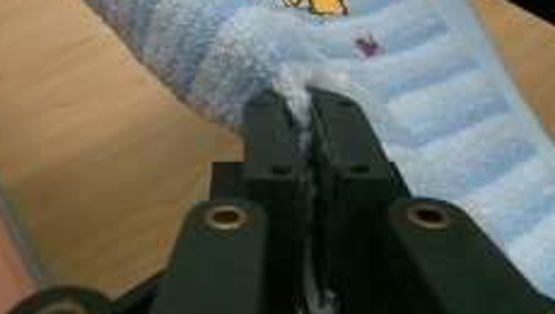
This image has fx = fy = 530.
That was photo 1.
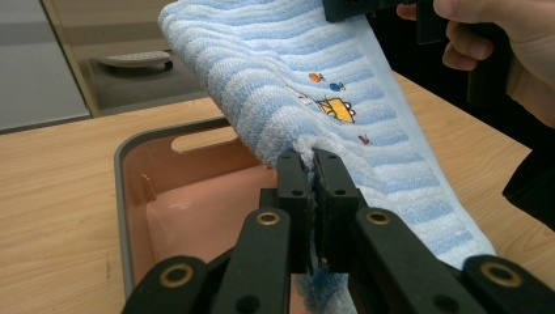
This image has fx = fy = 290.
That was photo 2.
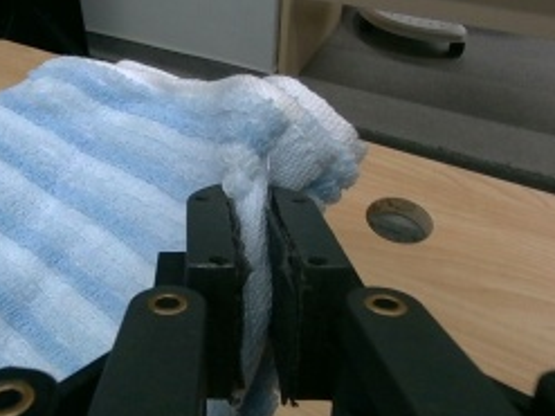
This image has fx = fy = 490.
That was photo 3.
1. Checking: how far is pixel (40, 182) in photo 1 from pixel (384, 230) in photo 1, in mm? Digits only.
273
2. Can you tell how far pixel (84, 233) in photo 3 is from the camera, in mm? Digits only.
133
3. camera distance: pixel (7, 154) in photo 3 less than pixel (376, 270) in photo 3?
Yes
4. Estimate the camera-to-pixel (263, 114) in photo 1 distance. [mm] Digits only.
100
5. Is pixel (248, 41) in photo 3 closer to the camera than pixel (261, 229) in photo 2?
No
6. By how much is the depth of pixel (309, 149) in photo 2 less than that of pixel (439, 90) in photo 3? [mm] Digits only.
1524
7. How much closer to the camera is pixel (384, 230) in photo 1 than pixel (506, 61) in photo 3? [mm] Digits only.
1722
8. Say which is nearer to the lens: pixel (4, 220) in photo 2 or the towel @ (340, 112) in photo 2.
towel @ (340, 112) in photo 2
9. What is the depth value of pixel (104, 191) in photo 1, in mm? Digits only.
300
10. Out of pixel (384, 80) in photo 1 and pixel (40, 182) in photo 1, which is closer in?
pixel (384, 80) in photo 1
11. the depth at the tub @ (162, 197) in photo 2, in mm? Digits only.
345
